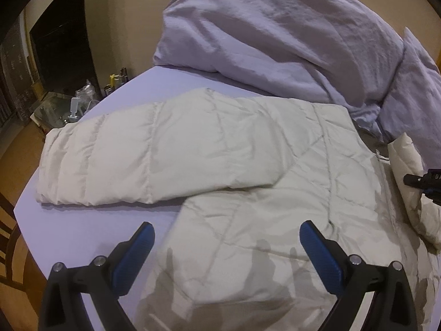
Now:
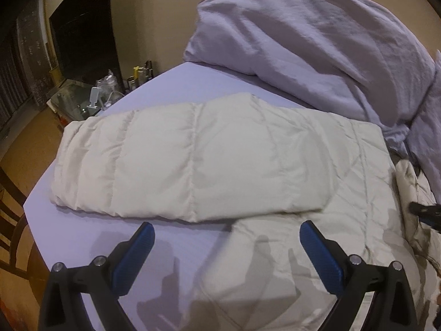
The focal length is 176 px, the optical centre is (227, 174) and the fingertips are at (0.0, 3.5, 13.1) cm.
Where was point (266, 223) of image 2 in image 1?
[212, 199]
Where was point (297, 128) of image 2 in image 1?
[247, 113]
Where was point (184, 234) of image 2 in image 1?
[144, 216]
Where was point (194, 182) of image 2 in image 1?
[151, 169]
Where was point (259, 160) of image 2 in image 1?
[205, 143]
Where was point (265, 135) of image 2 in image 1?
[214, 121]
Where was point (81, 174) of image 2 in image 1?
[60, 173]
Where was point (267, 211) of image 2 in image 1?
[212, 188]
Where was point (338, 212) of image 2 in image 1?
[293, 188]
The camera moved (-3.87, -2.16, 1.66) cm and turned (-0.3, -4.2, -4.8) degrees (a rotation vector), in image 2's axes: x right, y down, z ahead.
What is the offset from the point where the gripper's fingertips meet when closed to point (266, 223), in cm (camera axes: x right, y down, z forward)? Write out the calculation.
In image 1: (212, 199)
Lens distortion: small
Corrected for the turn = (212, 199) rotated by (0.3, 4.2, 4.8) degrees = (223, 197)
Disparity in x = 223 - 266 = -43 px
Pixels from centre = 223 - 227 = -4 px
Depth = (focal length · move right - pixels from centre · move ahead) / disparity = (176 · (-3.87) - (-4) · 1.66) / (-43) = (-681.12 - (-6.64)) / (-43) = -674.48 / (-43) = 15.7 cm
Right of the camera ≈ 3.6 cm
Down from the camera ≈ 4.5 cm
From the fingertips = (right, down, depth) - fingertips = (3.6, 4.5, 15.7) - (0.0, 3.5, 13.1) = (3.6, 1.0, 2.6) cm
Between the fingers? no
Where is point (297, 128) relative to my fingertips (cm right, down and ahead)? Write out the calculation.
In image 1: (247, 113)
Lens distortion: too large to triangulate
Depth ≈ 20.7 cm
Right of the camera ≈ 8.9 cm
Down from the camera ≈ -5.8 cm
From the fingertips = (right, down, depth) - fingertips = (8.9, -5.8, 20.7) - (0.0, 3.5, 13.1) = (8.9, -9.3, 7.6) cm
Between the fingers? no
